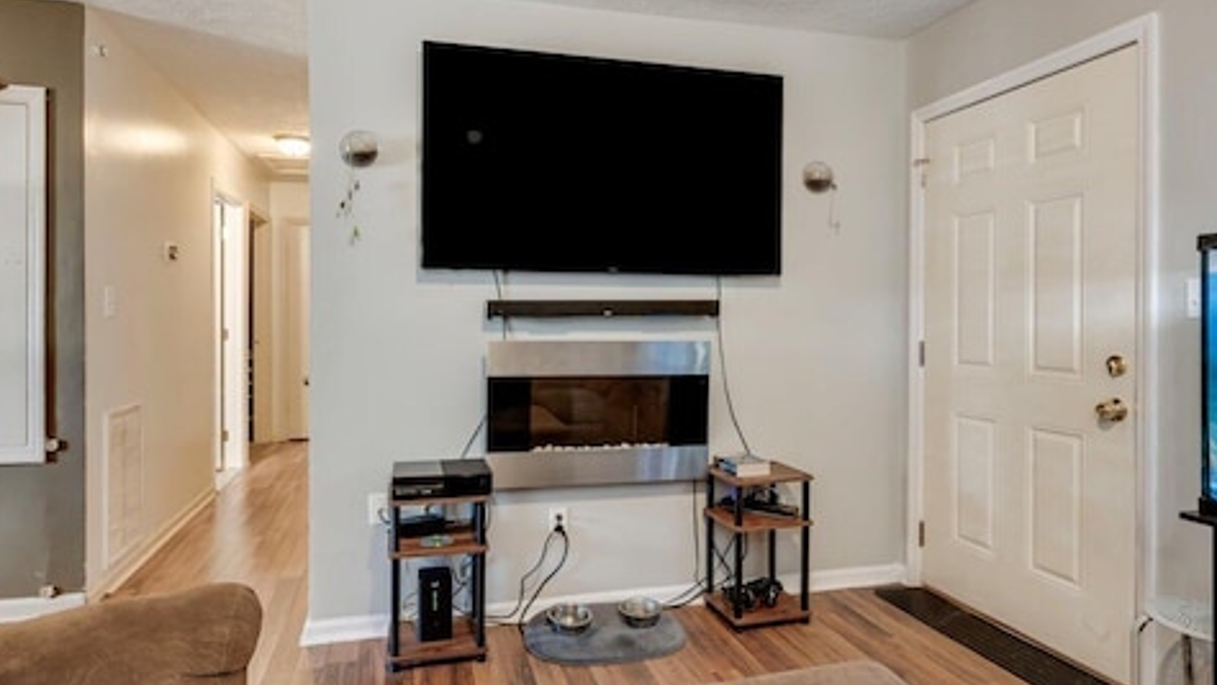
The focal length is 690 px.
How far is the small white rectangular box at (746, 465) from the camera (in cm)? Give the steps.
Endpoints: (715, 464), (771, 464)
Physical size ≈ 22.3 cm
Size in the image = 771 − 715 = 56 px
Distance from the camera = focal length × physical size ÷ size in the image = 690 × 22.3 ÷ 56 = 274.8 cm
